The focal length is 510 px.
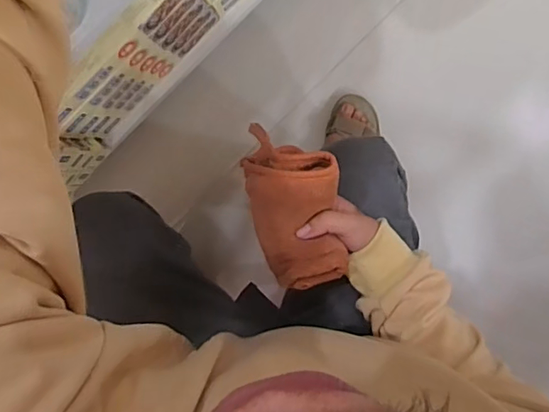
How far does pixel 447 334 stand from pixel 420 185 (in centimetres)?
57.3

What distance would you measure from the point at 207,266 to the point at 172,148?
0.905 ft

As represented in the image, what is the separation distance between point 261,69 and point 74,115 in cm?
42.5

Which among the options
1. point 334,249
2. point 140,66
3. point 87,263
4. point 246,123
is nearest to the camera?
point 334,249

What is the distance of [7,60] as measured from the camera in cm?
21.3

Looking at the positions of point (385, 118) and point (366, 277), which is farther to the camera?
point (385, 118)

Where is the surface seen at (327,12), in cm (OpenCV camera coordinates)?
(10.6, -38.5, 100.5)

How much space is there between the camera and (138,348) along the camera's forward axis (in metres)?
0.289

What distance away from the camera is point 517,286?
102.5 cm

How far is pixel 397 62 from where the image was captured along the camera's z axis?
1.003 meters

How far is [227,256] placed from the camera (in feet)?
3.408

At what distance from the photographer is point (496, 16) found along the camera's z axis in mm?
949

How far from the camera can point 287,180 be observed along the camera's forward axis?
0.433 m

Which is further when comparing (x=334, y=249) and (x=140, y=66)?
(x=140, y=66)

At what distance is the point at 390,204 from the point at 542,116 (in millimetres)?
623

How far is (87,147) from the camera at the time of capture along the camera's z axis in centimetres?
84.9

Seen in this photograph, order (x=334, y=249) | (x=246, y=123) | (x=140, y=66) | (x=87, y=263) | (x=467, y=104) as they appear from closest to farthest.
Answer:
(x=334, y=249), (x=87, y=263), (x=140, y=66), (x=467, y=104), (x=246, y=123)

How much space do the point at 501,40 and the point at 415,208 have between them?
359 millimetres

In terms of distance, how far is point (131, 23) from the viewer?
0.693 meters

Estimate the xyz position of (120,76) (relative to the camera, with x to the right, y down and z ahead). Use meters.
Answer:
(-0.230, -0.194, 0.770)

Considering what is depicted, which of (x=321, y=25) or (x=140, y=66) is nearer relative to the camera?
(x=140, y=66)

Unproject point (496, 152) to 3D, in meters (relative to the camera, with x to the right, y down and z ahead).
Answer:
(0.442, -0.107, 0.994)

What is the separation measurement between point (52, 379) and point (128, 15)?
594mm
